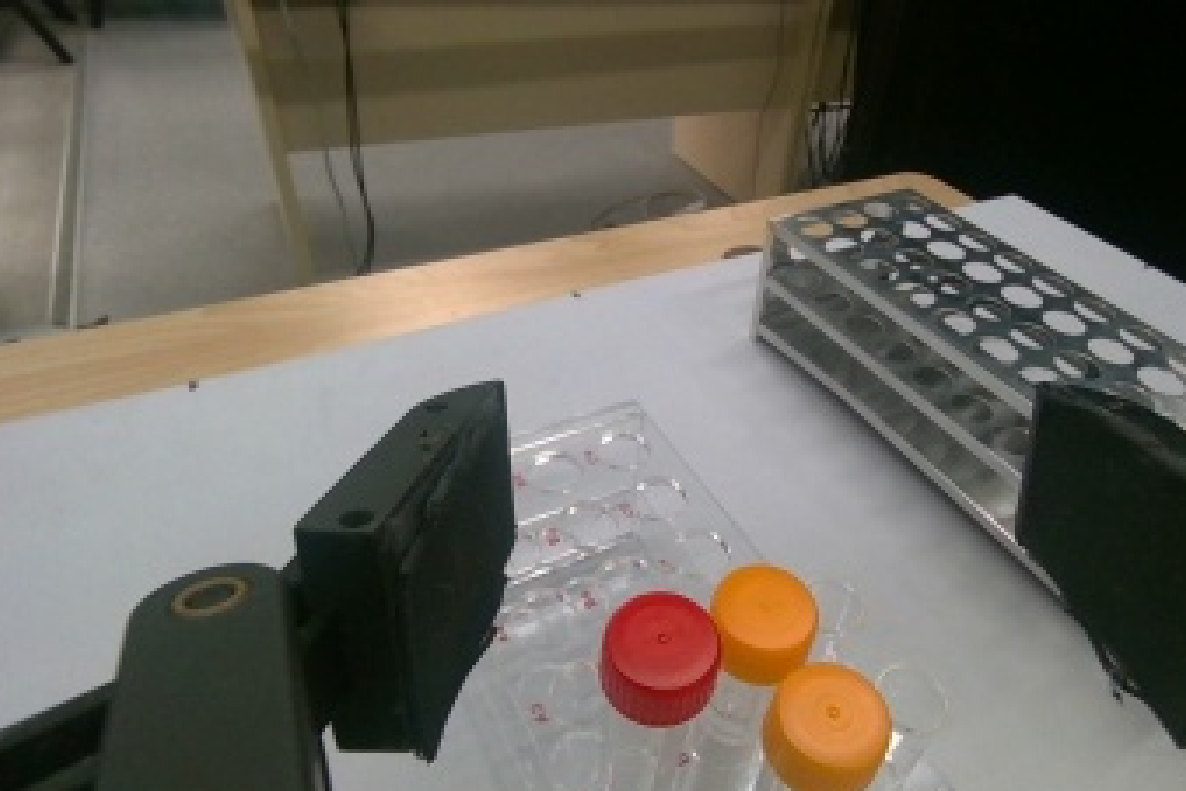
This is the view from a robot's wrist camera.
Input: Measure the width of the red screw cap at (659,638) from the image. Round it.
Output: About 2 cm across.
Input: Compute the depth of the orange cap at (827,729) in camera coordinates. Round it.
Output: Roughly 13 cm from the viewpoint.
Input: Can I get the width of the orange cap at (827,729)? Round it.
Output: Something like 2 cm.
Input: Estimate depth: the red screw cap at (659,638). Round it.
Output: The depth is 13 cm.
